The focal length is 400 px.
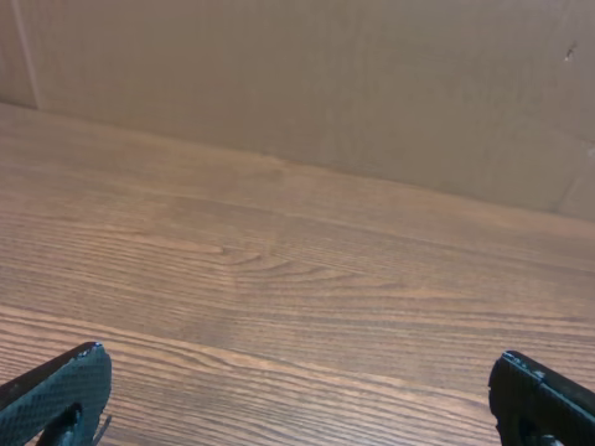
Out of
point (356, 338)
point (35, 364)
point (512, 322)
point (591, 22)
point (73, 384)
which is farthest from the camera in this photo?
point (591, 22)

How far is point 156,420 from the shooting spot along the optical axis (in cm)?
24.5

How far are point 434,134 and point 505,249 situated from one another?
18.6 centimetres

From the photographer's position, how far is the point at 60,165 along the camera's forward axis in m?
0.49

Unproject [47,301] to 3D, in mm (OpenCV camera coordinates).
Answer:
(-191, 60, 308)

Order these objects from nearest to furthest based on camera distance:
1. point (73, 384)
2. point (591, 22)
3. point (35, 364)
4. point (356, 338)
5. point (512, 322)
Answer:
1. point (73, 384)
2. point (35, 364)
3. point (356, 338)
4. point (512, 322)
5. point (591, 22)

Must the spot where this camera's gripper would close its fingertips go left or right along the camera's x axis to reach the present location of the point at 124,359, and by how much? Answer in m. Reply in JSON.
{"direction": "left", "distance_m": 0.119}

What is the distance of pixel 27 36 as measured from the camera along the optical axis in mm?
559

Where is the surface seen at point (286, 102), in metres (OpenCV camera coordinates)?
(-0.015, -0.169, 0.564)

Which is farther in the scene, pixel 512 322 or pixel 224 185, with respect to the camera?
pixel 224 185

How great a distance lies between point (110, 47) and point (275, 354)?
484 mm

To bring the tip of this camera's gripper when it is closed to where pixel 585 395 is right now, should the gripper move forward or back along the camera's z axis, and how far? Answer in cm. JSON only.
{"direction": "back", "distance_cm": 2.6}

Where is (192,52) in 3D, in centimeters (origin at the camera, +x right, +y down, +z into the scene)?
(-14.0, -22.9, 54.1)

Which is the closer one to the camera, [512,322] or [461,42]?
[512,322]

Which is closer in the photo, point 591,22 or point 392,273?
point 392,273

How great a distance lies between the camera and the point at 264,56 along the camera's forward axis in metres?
0.53

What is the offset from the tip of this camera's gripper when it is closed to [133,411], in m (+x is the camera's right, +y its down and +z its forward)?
(-0.102, 0.082, 0.152)

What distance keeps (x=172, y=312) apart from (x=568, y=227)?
561 mm

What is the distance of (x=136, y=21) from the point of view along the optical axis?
0.53m

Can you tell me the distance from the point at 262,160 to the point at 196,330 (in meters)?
0.34

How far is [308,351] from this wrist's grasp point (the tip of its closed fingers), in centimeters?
22.4

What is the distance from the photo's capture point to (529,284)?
0.44 meters

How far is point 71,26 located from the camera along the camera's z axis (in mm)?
543

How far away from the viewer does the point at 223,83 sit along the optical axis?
1.836 feet

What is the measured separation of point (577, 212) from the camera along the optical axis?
0.61m

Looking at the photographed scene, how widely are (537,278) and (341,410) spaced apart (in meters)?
0.31

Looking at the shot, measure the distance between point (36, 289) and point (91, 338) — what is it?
7.3cm
